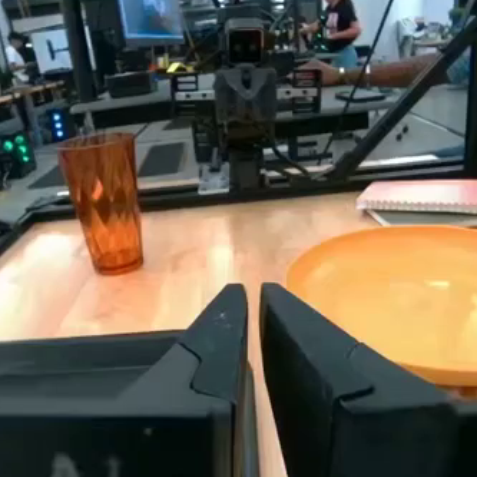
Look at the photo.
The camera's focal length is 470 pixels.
1. how much left or right till im lined up with the plate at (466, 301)
Report lengths in cm.
right: 22.8 cm
2. Where does the cup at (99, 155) sit laterally compared with the fingertips (cm)?
left: 13.3 cm
3. Forward gap along the tool axis between gripper tips and the plate (cm)?
28.8 cm
